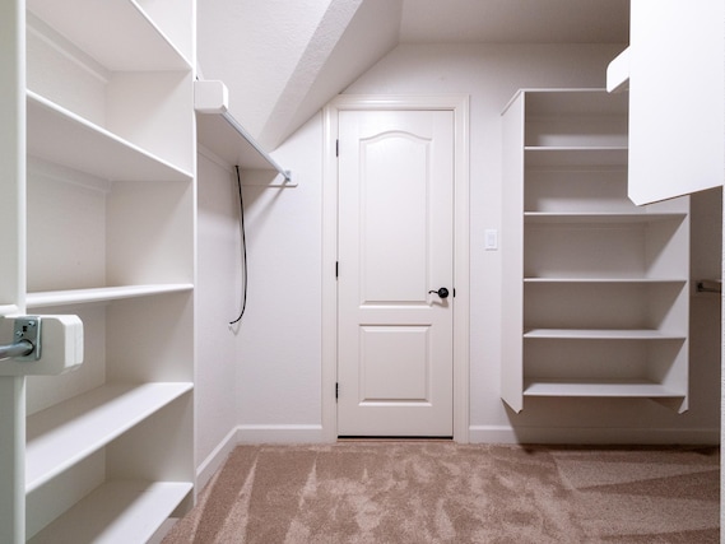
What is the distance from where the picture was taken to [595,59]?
8.15 ft

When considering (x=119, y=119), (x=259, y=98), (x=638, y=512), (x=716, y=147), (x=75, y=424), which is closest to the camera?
(x=716, y=147)

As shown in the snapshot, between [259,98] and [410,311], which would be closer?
[259,98]

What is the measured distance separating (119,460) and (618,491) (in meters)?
2.12

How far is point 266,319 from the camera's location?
2.58m

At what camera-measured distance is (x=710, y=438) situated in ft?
7.95

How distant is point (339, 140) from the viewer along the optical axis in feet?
8.40

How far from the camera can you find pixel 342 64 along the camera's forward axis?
2257mm

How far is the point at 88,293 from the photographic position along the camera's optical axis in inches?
36.5

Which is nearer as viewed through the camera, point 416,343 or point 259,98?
point 259,98

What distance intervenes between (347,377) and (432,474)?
744 millimetres

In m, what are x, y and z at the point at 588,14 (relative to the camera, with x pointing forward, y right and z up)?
(2.21, 1.22, 1.39)

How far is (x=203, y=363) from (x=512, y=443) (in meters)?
1.85

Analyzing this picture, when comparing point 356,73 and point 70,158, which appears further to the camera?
point 356,73

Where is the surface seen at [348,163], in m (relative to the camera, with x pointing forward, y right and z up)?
(2.56, -0.08, 0.67)

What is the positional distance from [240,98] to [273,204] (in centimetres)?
64

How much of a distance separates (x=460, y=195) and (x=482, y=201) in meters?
0.14

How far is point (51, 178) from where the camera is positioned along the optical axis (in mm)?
1125

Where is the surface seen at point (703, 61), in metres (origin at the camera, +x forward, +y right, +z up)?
(0.82, 0.69, 0.43)

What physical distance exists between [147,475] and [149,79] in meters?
1.24

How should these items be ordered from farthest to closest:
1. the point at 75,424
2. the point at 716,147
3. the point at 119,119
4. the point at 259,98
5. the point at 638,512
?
the point at 259,98
the point at 638,512
the point at 119,119
the point at 75,424
the point at 716,147

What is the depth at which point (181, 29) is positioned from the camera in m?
1.34

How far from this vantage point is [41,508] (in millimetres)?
1073
